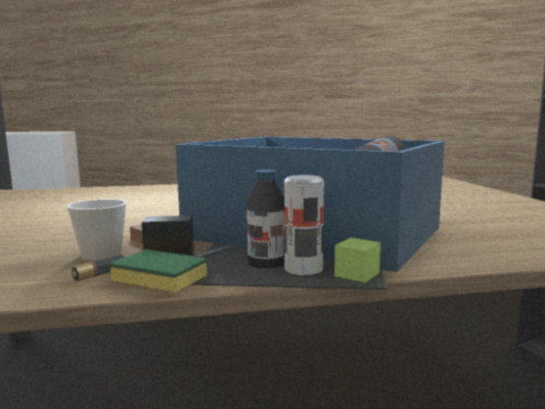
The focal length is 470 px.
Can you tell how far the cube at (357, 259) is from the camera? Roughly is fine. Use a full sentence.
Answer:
The cube at (357, 259) appears at a camera distance of 61 centimeters.
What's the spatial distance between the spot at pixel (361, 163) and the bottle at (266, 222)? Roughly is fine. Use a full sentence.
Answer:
A straight line from the spot at pixel (361, 163) to the bottle at (266, 222) would be 16 centimeters long.
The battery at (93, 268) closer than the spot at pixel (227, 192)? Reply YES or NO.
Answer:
YES
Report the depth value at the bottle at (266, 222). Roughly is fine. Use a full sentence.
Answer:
The distance between the lens and the bottle at (266, 222) is 66 centimeters.
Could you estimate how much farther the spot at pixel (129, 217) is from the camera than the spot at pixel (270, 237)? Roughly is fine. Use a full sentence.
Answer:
From the camera, the spot at pixel (129, 217) is more distant than the spot at pixel (270, 237) by 37 centimeters.
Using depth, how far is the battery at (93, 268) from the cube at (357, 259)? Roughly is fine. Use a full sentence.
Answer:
distance from the battery at (93, 268) to the cube at (357, 259) is roughly 36 centimeters
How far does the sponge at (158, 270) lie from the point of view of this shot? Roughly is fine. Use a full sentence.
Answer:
Along the camera's viewing axis, the sponge at (158, 270) is 59 centimeters out.
